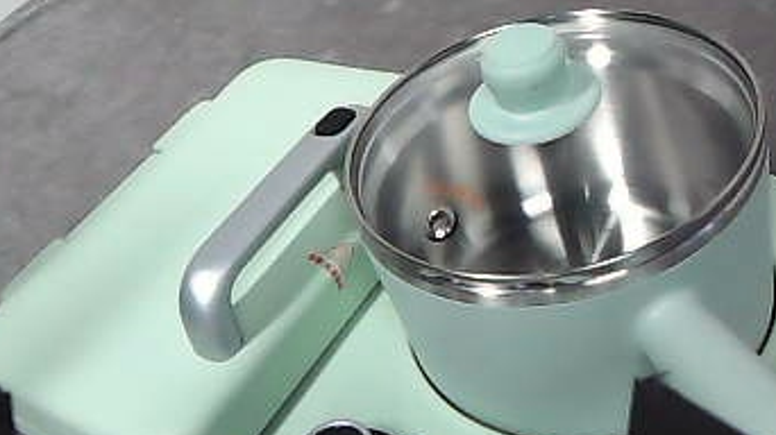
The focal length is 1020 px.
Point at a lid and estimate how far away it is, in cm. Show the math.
Position in the image: (566, 152)
Opposite edges: (362, 216), (759, 95)
Span in the image = sqrt((759 - 362)**2 + (216 - 95)**2) = 415 px
Physical span ~ 15.0 cm
Distance from the camera = focal length * physical span / span in the image = 1020 * 15.0 / 415 = 36.9 cm
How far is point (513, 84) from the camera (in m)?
0.367
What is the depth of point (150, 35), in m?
0.885
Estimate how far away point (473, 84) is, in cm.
41.9
